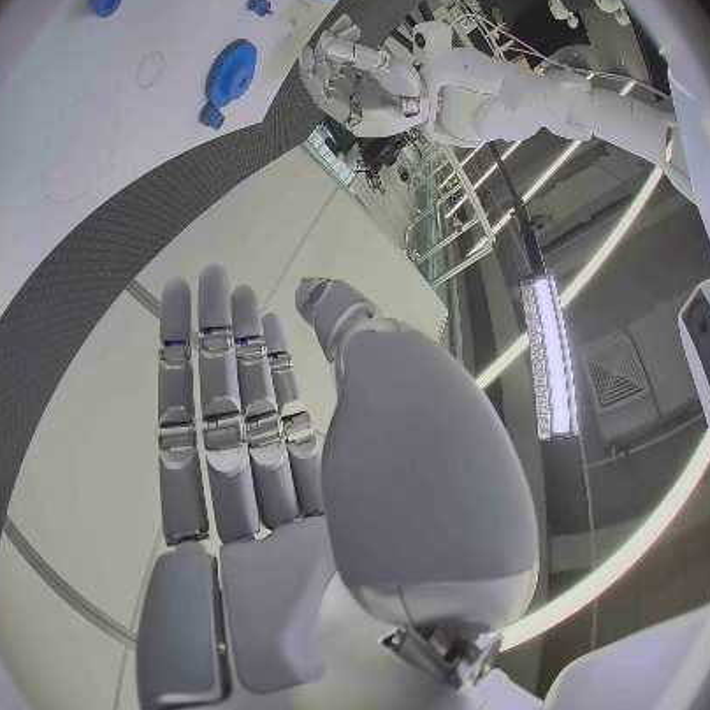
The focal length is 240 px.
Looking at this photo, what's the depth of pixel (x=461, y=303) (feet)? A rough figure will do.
9 feet
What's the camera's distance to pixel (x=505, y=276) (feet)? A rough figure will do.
8 feet
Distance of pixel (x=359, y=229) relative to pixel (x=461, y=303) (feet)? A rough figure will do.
7 feet
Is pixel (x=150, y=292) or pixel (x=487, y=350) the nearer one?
Pixel (x=150, y=292)
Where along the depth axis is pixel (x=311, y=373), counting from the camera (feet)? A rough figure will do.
4 feet
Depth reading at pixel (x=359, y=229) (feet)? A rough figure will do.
4 feet
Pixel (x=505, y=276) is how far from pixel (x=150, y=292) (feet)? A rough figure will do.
11 feet
